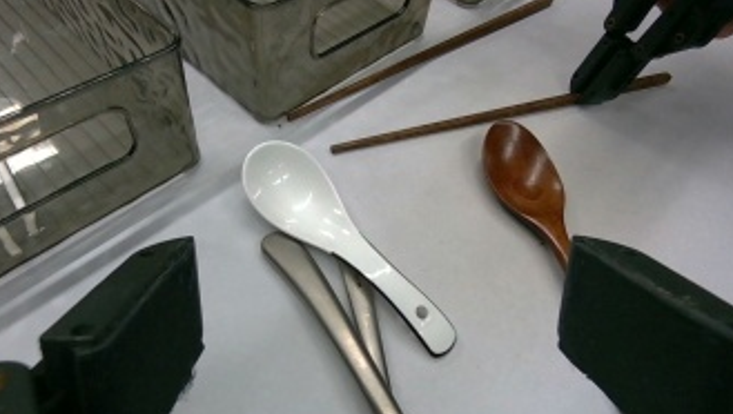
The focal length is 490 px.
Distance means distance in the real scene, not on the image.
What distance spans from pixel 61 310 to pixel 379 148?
184mm

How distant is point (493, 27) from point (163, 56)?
0.259 metres

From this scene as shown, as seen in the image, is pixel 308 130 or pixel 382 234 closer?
pixel 382 234

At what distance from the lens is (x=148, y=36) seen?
23.0cm

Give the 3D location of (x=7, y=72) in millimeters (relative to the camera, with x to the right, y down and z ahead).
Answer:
(-219, -82, 287)

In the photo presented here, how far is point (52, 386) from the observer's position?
0.061 meters

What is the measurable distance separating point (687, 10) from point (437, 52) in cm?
14.3

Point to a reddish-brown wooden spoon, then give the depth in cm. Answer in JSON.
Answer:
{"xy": [526, 181], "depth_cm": 26.4}

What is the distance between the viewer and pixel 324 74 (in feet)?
0.963

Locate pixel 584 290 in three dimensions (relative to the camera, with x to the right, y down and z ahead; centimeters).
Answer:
(4.0, 1.5, 9.0)

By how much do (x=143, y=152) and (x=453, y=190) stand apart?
0.163 meters

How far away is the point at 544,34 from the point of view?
37.8 cm

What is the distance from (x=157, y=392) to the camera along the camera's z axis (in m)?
0.074

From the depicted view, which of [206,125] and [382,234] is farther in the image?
[206,125]

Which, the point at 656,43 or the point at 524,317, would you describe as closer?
the point at 524,317

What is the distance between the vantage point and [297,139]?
284mm

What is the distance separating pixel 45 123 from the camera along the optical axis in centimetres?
18.0

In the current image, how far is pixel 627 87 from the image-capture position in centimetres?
34.5
